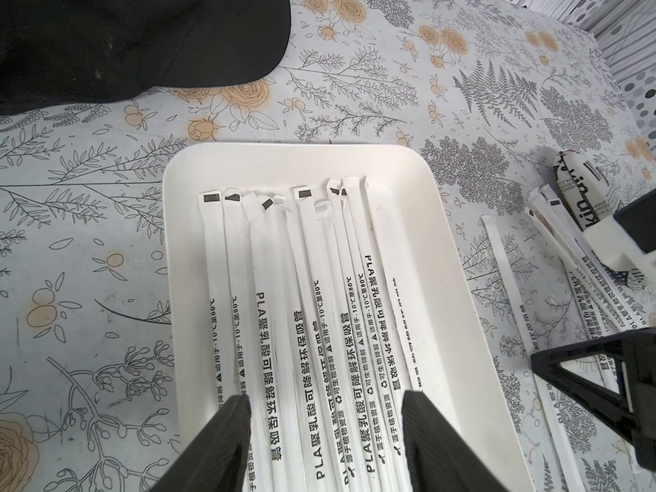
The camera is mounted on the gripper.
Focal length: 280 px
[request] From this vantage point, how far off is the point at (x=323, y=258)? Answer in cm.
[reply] 20.3
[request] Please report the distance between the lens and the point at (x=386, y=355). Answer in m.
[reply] 0.197
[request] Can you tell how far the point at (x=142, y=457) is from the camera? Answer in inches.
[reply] 5.6
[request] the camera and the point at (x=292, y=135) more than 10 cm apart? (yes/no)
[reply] yes
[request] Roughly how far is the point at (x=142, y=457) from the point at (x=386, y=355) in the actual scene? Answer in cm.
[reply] 15.2
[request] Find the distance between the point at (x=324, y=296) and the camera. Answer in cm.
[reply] 19.5
